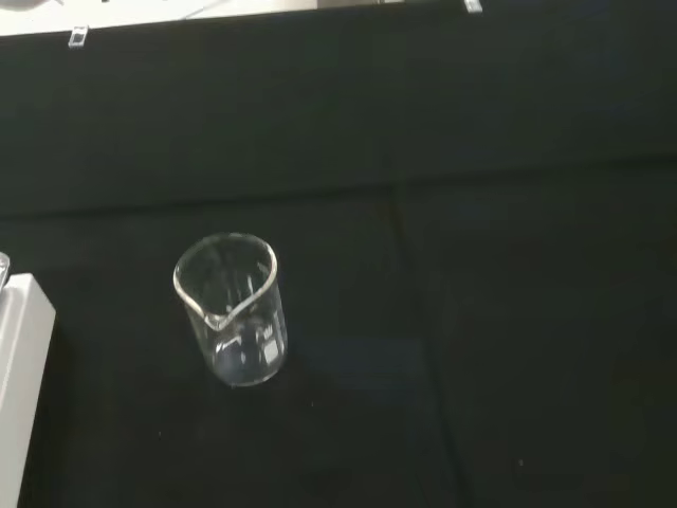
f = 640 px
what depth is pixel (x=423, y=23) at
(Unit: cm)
79.4 cm

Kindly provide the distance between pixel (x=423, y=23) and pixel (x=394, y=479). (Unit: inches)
22.4 in

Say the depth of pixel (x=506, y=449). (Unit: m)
0.439 m

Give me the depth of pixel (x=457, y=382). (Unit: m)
0.473 m

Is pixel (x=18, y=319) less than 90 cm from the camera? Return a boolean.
True

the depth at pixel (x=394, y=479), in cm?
42.7 cm

